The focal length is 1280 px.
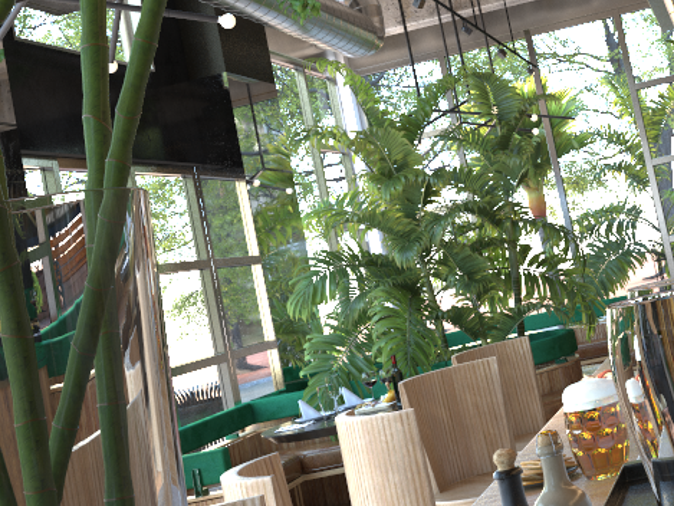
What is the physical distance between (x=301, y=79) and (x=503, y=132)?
11.5 feet

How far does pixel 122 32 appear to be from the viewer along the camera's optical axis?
30.0 feet

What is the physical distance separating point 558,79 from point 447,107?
1230 millimetres

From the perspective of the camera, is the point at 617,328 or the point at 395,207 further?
the point at 395,207

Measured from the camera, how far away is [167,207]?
31.0 feet

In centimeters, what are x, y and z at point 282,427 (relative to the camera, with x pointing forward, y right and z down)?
(788, -30, 103)

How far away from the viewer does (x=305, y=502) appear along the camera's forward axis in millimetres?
9568

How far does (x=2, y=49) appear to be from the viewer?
695cm

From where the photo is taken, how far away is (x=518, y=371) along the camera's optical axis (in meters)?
5.58

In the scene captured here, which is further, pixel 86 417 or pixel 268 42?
pixel 268 42

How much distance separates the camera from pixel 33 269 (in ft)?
2.85

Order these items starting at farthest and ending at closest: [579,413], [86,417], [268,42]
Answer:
[268,42], [579,413], [86,417]

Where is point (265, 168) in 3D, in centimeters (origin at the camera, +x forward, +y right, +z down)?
(1016, -55, -66)

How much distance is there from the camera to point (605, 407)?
225 centimetres

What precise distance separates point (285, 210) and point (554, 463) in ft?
29.4

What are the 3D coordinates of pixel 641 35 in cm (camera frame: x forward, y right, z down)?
(1292, 315, -226)

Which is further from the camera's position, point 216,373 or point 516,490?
point 216,373

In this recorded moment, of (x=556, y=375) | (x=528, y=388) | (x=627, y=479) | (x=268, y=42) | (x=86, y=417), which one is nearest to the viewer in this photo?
(x=86, y=417)

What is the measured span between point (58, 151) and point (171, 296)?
172 cm

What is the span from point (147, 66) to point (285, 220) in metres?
9.43

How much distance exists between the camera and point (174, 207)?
31.4 feet

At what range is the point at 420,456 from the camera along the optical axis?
359 centimetres

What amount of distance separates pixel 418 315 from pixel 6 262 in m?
8.72
